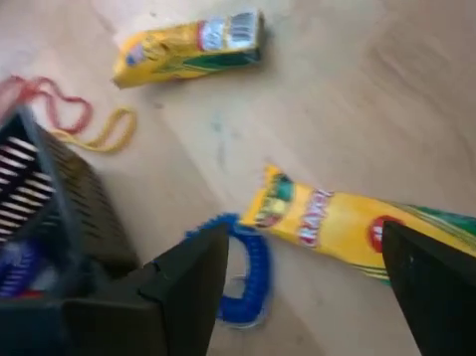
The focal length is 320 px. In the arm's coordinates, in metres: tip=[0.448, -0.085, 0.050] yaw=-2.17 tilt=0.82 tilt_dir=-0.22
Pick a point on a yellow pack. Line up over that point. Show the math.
Yellow pack: pixel (365, 232)
Going straight down, the gripper lands at: (317, 242)
Gap right in the image: about 0.019 m
Gap up in the image: about 0.003 m
Image right, in the arm's axes = (cos(yaw), sin(yaw)) = (cos(-2.17), sin(-2.17)) = (-0.564, -0.826)
Image up, in the arm's axes = (-sin(yaw), cos(yaw)) = (0.826, -0.564)
Move = gap right * image right + gap up * image up = 0.019 * (-0.564, -0.826) + 0.003 * (0.826, -0.564) = (-0.008, -0.017) m
Target = tip + move = (0.448, -0.085) + (-0.008, -0.017) = (0.440, -0.102) m
Length of the move = sqrt((-0.008)^2 + (-0.017)^2) = 0.019 m
Lined up before moving (within 0.02 m)? 0.019 < 0.02, so yes
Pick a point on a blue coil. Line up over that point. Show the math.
Blue coil: pixel (251, 274)
Going straight down, the gripper lands at: (317, 242)
Gap right in the image: about -0.036 m
Gap up in the image: about -0.010 m
Image right, in the arm's axes = (cos(yaw), sin(yaw)) = (cos(-2.17), sin(-2.17)) = (-0.564, -0.826)
Image up, in the arm's axes = (-sin(yaw), cos(yaw)) = (0.826, -0.564)
Move = gap right * image right + gap up * image up = -0.036 * (-0.564, -0.826) + (-0.010) * (0.826, -0.564) = (0.012, 0.035) m
Target = tip + move = (0.448, -0.085) + (0.012, 0.035) = (0.460, -0.050) m
Length of the move = sqrt(0.012^2 + 0.035^2) = 0.037 m
Lined up before moving (within 0.02 m)? 0.037 >= 0.02, so no
